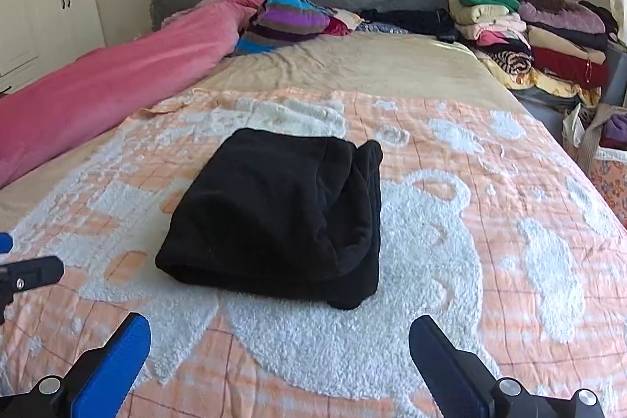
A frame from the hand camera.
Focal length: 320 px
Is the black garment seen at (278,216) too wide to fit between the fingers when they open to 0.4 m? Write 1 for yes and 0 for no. 0
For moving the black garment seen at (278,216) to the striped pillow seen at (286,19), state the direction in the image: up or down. Up
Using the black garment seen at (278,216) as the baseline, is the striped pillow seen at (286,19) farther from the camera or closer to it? Farther
